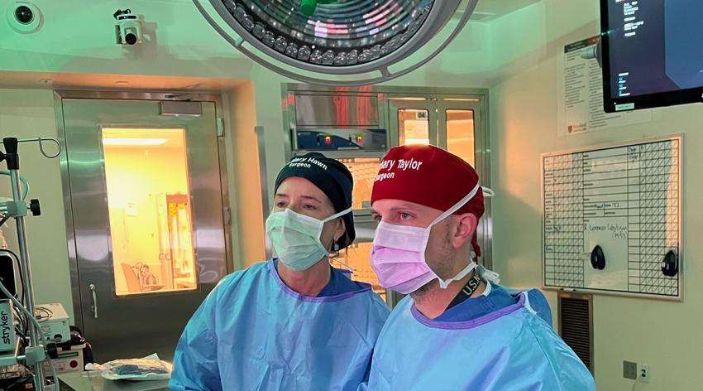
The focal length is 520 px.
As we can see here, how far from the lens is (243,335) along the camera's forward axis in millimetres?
1567

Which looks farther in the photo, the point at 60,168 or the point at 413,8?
the point at 60,168

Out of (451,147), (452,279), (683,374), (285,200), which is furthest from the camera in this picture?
(451,147)

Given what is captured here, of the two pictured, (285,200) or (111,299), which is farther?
(111,299)

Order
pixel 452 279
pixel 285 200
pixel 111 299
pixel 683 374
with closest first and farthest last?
pixel 452 279
pixel 285 200
pixel 683 374
pixel 111 299

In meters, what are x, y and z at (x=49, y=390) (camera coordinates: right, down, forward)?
(-1.14, 0.73, 1.97)

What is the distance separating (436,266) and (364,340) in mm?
394

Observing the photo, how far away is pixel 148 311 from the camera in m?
3.28

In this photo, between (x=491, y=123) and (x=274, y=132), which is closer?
(x=274, y=132)

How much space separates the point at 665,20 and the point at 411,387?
1.59 metres

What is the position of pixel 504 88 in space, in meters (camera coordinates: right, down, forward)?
(1.06, -0.75, 3.64)

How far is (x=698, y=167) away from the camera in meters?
2.55

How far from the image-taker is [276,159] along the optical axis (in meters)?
3.13

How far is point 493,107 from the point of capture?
148 inches

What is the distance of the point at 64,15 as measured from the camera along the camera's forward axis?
268 cm

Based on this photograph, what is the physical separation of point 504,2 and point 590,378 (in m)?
2.77

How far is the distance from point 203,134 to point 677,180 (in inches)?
108

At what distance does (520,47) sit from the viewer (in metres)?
3.45

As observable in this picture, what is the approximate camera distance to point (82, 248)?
310 cm

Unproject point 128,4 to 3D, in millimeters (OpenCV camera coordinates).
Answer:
(-1209, -1034, 2832)

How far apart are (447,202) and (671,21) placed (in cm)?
125

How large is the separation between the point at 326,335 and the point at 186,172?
85.4 inches

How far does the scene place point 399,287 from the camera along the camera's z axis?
53.3 inches
